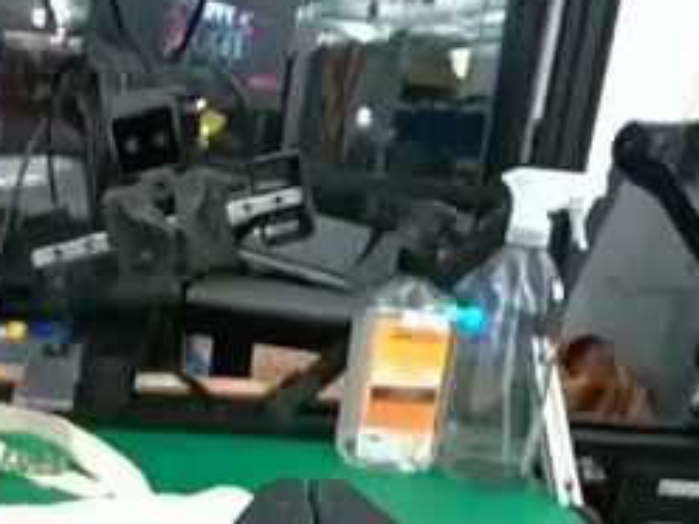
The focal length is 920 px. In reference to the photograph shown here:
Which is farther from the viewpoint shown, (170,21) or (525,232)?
(170,21)

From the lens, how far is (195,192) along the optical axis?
0.538 m

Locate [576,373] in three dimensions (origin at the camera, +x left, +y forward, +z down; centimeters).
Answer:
(-34.1, 147.0, 17.5)

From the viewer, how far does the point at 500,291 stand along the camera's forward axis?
0.765 metres

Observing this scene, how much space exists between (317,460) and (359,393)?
66mm

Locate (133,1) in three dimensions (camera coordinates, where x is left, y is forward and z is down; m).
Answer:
(0.269, 1.139, -0.322)

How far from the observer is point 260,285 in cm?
112.8

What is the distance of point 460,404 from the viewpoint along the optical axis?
77.8 cm

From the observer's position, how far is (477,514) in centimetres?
69.6

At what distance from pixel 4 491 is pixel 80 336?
0.195 m

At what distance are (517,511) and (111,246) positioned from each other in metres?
0.378

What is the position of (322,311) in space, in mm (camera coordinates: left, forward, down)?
(34, 1062, 58)

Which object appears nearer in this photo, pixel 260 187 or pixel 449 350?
pixel 260 187

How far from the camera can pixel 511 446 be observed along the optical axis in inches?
30.29

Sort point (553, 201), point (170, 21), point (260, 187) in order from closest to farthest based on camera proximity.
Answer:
point (260, 187), point (553, 201), point (170, 21)

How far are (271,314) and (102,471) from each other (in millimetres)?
452

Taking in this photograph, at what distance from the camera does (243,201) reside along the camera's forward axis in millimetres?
572

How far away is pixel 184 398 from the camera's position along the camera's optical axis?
79.4cm

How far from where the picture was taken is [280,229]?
59.3cm

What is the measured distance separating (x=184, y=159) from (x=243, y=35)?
944 millimetres

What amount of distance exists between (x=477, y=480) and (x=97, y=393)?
326mm

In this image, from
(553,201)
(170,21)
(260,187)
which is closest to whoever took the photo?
(260,187)
